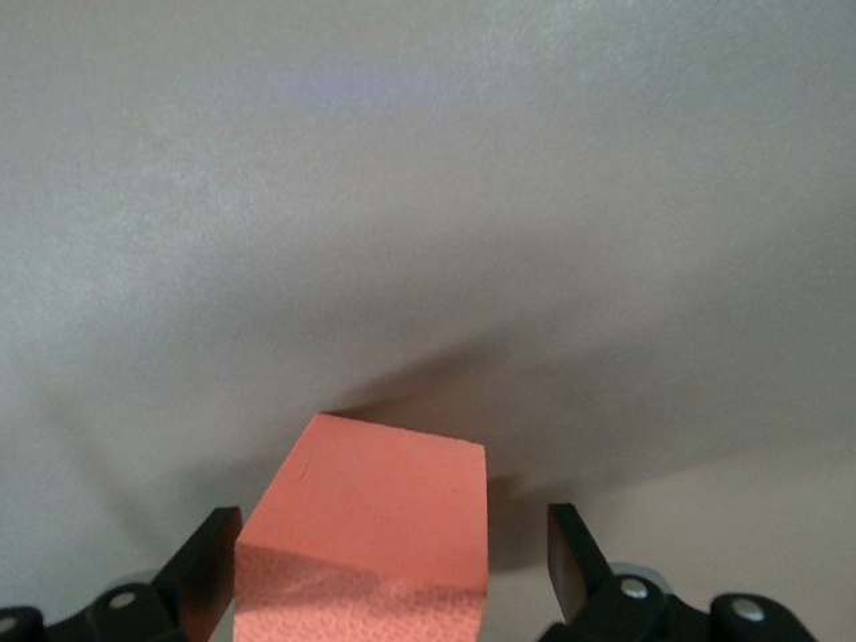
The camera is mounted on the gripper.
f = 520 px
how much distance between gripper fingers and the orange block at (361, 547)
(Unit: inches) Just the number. 1.8
